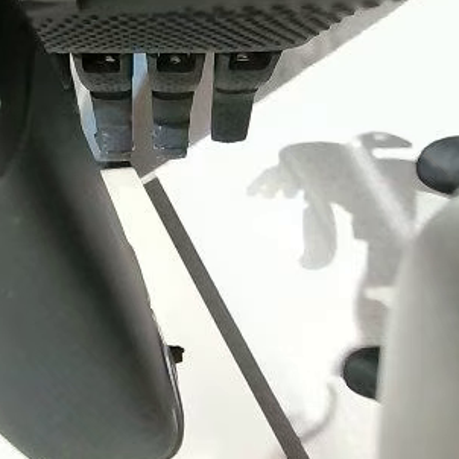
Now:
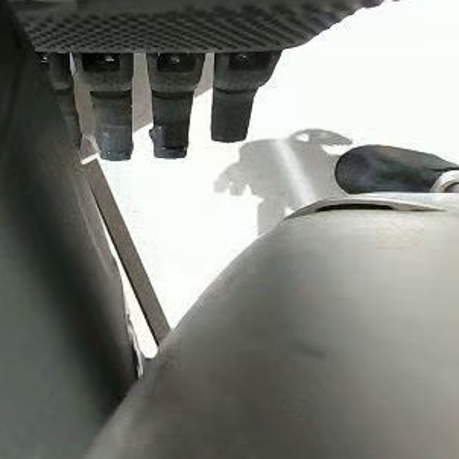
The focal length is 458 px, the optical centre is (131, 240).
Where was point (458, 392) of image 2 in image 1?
out of view
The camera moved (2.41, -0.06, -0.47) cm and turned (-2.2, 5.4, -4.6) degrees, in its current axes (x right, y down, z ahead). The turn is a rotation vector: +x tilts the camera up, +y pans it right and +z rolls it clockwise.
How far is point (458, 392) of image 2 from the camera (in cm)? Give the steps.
In image 1: out of view, so can't triangulate
Depth ≈ 7.3 cm
